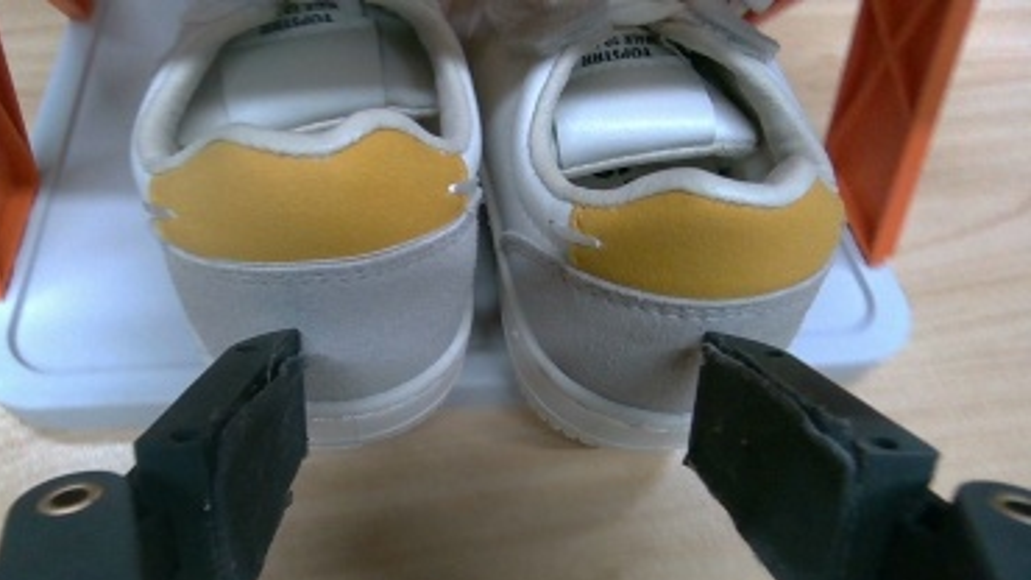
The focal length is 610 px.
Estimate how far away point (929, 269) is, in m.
0.185
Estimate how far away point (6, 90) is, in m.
0.152
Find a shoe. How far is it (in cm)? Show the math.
Location: (268, 249)
Edge pixels: (154, 223), (475, 223)
Apparent size = 475 - 154 = 321 px
Physical size ≈ 4.6 cm
Depth = focal length · physical size / apparent size = 610 · 4.6 / 321 = 8.7 cm
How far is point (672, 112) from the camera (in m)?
0.097
